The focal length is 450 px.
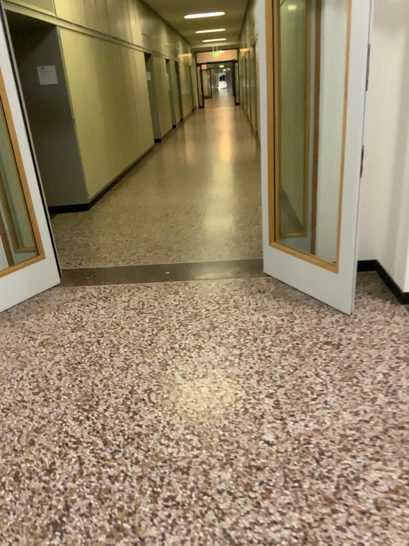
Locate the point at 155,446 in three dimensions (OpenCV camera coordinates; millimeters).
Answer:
(-216, 802, 2021)

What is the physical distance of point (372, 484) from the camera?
1741 mm

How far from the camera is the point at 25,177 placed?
11.6ft

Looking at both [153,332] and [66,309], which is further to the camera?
[66,309]

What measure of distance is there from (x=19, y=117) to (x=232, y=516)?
3.03 metres

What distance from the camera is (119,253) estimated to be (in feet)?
14.3

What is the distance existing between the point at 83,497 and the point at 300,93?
289cm

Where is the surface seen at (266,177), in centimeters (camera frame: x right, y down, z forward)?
(48, -69, 344)

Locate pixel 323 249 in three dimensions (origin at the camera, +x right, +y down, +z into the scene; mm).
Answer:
(919, -133, 3438)

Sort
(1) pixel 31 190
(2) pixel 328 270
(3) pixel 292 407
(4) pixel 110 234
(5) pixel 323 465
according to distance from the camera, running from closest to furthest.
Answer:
(5) pixel 323 465 < (3) pixel 292 407 < (2) pixel 328 270 < (1) pixel 31 190 < (4) pixel 110 234

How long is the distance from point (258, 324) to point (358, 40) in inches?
68.2

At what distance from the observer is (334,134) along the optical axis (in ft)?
10.4

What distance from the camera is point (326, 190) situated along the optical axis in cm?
339

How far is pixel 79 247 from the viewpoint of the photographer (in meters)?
4.60

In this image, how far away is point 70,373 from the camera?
2586mm

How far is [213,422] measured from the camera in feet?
7.00

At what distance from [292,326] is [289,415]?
84cm

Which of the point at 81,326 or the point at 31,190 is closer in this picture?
the point at 81,326

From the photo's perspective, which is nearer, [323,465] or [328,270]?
[323,465]

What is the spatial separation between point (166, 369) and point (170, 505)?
905mm

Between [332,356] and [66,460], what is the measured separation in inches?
58.7

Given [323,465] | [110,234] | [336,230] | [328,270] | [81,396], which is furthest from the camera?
[110,234]

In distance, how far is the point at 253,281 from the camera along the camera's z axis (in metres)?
3.59
